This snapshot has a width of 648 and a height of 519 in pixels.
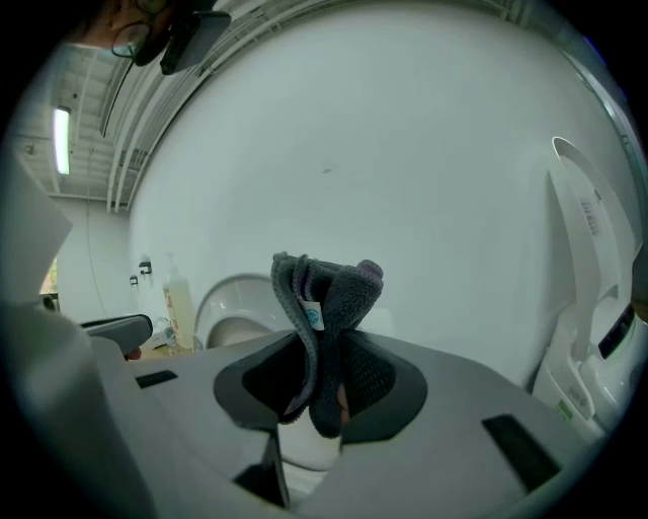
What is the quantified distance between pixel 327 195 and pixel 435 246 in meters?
0.284

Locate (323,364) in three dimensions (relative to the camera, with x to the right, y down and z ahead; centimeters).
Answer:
(-0.1, 7.6, 9.4)

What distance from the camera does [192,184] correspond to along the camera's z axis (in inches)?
20.37

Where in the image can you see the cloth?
(330, 294)

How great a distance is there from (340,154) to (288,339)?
0.427 metres

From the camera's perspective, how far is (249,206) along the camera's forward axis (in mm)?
417

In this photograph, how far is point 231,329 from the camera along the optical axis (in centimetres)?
19.0

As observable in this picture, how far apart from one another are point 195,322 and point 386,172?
1.681 feet

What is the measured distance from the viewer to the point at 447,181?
0.916ft

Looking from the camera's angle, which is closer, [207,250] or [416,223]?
[416,223]

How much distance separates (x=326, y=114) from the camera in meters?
0.374

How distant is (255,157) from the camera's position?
43.9 centimetres

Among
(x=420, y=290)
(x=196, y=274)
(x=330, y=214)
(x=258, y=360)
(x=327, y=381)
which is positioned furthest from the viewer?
(x=196, y=274)

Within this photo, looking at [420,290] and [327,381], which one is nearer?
[327,381]

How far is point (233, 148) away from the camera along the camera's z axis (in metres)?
0.471

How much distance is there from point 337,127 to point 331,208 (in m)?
0.254

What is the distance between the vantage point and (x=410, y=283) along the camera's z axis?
0.308 metres

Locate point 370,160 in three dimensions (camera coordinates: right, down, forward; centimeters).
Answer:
(11.3, -23.7, 33.7)
